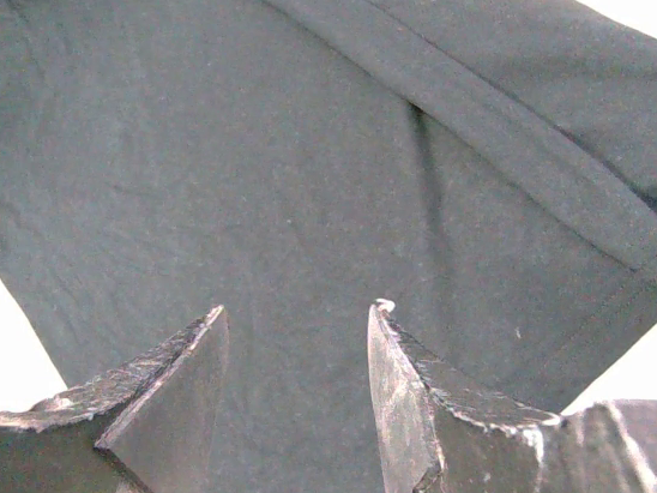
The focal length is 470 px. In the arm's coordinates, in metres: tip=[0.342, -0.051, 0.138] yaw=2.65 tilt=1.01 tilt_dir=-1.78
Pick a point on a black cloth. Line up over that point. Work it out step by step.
Black cloth: pixel (291, 150)
Spot straight below the gripper: (397, 309)
Error right in the picture ≈ -0.065 m
Error up in the picture ≈ 0.098 m
Picture right, in the arm's axes = (cos(yaw), sin(yaw)) = (cos(2.65), sin(2.65)) = (-0.882, 0.472)
Picture up, in the arm's axes = (-sin(yaw), cos(yaw)) = (-0.472, -0.882)
Move = error right × picture right + error up × picture up = -0.065 × (-0.882, 0.472) + 0.098 × (-0.472, -0.882) = (0.011, -0.117) m
Goal = tip + move = (0.342, -0.051) + (0.011, -0.117) = (0.353, -0.168) m
Distance to move = √(0.011² + (-0.117)²) = 0.118 m
Lined up before the move (within 0.02 m)? 0.118 ≥ 0.02, so no
